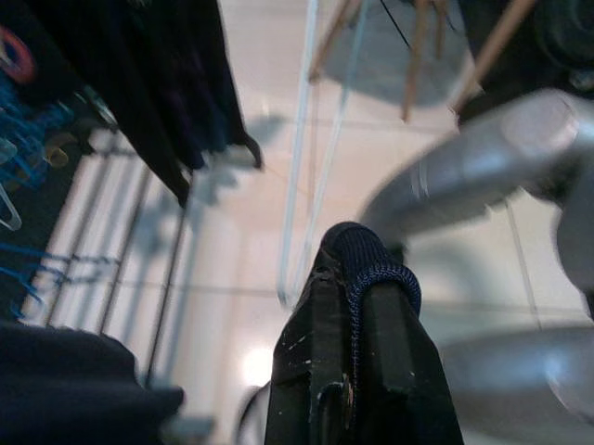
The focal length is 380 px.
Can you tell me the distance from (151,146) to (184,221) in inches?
9.65

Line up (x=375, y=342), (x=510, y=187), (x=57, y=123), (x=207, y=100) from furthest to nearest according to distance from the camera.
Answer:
1. (x=57, y=123)
2. (x=207, y=100)
3. (x=510, y=187)
4. (x=375, y=342)

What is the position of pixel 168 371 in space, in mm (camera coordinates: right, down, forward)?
(-276, 318, 790)

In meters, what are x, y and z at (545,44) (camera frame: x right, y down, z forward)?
(0.581, -0.420, 0.871)

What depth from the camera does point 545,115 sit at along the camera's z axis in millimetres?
337

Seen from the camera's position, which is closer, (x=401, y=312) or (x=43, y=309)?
(x=401, y=312)

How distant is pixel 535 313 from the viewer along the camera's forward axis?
905 millimetres

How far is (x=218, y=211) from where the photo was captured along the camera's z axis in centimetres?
97.4

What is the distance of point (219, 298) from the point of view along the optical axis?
2.854ft

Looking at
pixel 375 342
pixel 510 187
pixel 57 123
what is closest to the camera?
pixel 375 342

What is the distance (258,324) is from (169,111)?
493 mm

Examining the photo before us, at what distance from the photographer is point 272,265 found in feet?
3.015

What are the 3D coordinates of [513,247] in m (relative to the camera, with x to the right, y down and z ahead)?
(0.575, 0.070, 0.990)

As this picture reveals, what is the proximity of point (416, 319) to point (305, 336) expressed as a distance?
22mm

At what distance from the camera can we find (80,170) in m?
0.975

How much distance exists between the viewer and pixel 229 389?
2.586 feet

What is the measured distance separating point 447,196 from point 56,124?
105.4 centimetres

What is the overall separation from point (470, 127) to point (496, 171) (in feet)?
0.215

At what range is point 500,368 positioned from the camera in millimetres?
333

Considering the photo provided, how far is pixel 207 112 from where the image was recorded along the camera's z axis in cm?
77.2

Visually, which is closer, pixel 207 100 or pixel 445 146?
pixel 445 146

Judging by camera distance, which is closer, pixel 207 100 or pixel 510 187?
pixel 510 187

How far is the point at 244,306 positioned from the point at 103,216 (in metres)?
0.422
